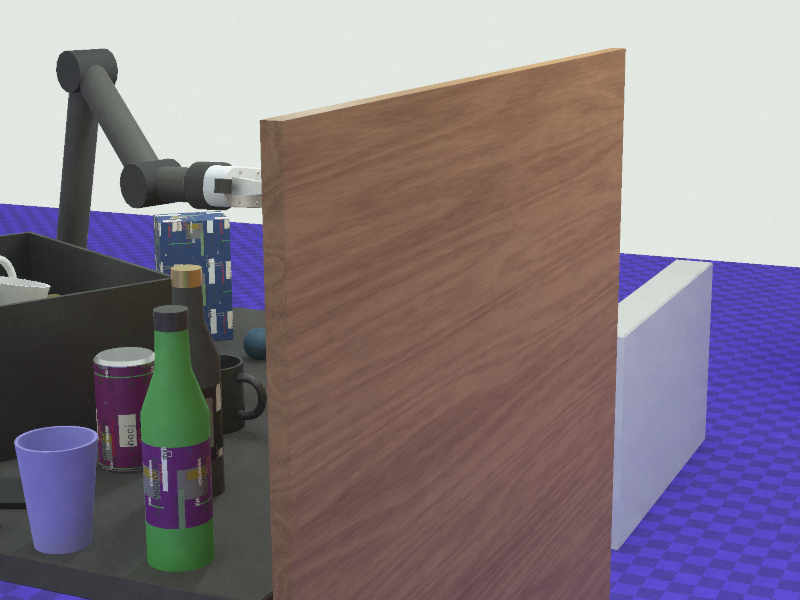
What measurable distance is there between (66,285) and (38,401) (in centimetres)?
32.9

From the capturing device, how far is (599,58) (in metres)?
1.822

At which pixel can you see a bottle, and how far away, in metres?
(176, 453), 1.261 metres

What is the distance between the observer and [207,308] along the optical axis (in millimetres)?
2041

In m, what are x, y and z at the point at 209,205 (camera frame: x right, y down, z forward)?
(-0.227, -0.113, 1.741)

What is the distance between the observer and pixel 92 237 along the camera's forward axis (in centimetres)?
648.3

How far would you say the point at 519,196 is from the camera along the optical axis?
1.599 metres

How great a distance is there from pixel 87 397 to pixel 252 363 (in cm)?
35.5

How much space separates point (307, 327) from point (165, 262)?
2.881 ft

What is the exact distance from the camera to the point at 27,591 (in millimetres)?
2871

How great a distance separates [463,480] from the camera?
1522 millimetres

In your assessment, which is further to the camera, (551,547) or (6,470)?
(551,547)

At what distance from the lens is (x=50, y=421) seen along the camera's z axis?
1597mm

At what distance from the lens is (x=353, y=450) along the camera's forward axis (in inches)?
50.02

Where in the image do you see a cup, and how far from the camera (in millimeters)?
[59,486], 1303 millimeters

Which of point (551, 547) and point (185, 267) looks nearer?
point (185, 267)

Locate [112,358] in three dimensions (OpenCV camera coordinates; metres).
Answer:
(-0.298, 0.061, 1.514)

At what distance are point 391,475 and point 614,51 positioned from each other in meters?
0.769

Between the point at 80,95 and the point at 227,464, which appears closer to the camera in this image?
the point at 227,464
